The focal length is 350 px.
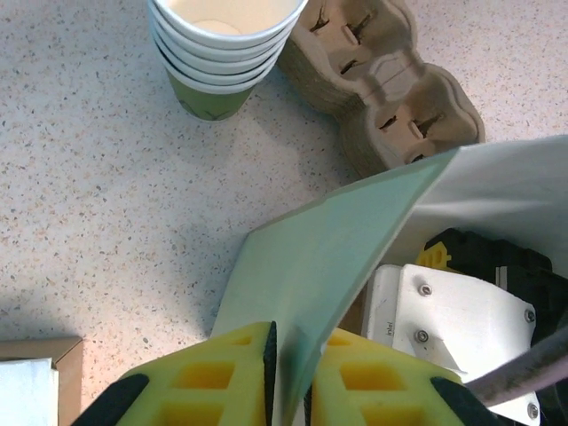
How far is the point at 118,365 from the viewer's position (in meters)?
0.299

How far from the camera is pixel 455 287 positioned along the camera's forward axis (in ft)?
0.493

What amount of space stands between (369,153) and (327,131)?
0.092 meters

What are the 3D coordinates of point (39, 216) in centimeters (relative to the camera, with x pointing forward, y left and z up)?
(29.1, 20.8, -0.4)

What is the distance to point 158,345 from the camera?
30.8 centimetres

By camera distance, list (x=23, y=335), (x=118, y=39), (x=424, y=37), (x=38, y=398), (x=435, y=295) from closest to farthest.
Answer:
(x=435, y=295), (x=38, y=398), (x=23, y=335), (x=118, y=39), (x=424, y=37)

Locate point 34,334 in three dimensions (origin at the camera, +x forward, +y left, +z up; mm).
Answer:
(285, 208, -101)

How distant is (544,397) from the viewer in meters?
0.147

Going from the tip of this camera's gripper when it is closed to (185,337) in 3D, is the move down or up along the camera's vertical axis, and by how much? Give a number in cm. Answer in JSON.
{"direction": "down", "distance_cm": 8.0}

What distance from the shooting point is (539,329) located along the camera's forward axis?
0.525 ft

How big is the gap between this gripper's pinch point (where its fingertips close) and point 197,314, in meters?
0.247

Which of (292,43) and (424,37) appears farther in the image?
(424,37)

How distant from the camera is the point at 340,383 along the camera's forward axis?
0.061 metres

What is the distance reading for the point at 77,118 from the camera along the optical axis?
0.998ft

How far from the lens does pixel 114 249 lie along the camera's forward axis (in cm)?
30.4

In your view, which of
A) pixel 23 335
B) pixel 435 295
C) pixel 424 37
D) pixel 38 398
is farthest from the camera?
pixel 424 37

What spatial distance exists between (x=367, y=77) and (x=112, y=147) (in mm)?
231

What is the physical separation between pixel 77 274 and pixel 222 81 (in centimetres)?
21.0

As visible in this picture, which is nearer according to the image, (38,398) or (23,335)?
(38,398)

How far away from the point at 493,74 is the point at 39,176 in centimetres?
51.0

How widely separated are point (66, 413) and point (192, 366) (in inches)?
10.22

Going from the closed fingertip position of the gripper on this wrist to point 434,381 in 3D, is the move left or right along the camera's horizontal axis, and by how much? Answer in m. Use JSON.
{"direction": "right", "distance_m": 0.025}

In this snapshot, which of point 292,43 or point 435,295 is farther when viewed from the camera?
point 292,43

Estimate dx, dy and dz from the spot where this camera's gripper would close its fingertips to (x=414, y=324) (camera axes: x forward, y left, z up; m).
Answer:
(0.051, -0.053, -0.013)

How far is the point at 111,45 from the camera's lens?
316 millimetres

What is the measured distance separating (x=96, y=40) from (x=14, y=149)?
12.1cm

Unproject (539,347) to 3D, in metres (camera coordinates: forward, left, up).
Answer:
(0.092, -0.069, -0.036)
